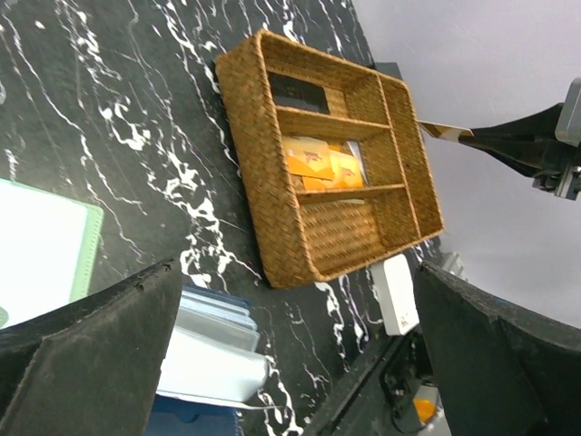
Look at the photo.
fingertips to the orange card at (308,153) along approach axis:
11.6in
